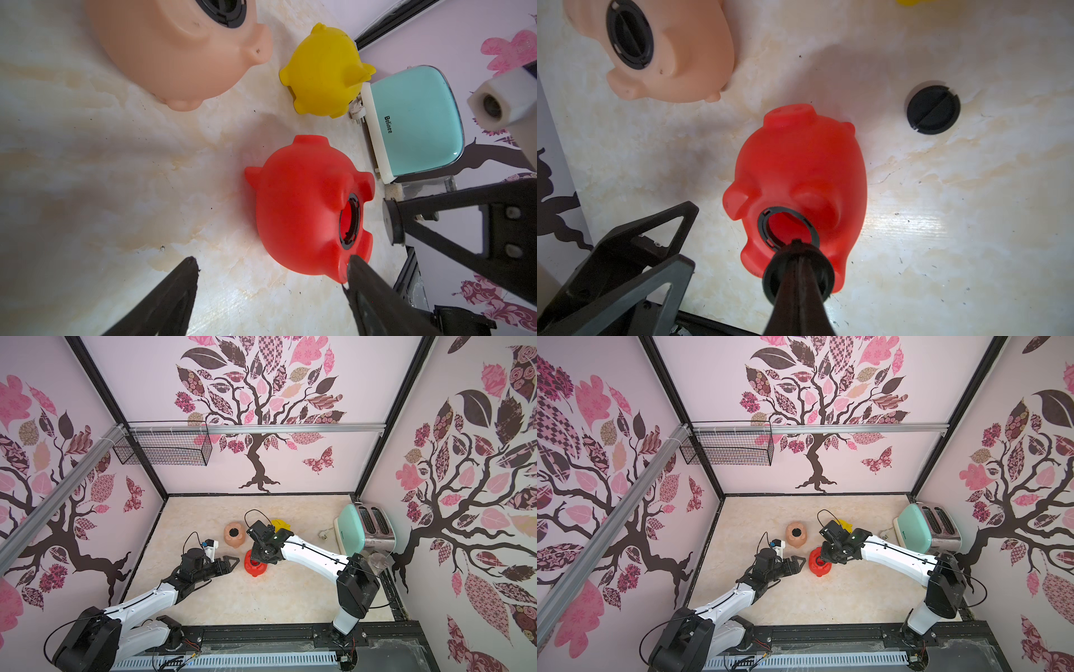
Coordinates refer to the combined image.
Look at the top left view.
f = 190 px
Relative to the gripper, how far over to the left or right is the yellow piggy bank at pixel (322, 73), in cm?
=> 7.0 cm to the right
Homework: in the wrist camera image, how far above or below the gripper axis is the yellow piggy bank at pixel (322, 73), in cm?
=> 7.3 cm up
